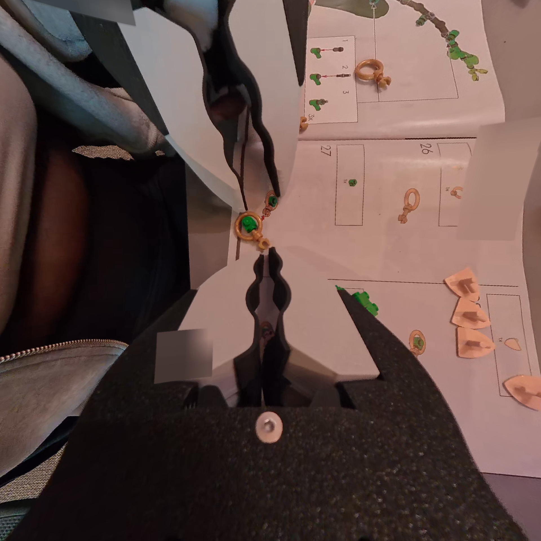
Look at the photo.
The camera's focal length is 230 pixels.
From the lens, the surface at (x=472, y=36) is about 166 millimetres away.
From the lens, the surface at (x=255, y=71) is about 107 millimetres away.
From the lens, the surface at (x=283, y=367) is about 72 millimetres away.
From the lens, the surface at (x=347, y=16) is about 178 millimetres away.
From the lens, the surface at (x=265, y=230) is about 150 millimetres away.
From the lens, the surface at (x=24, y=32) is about 146 millimetres away.
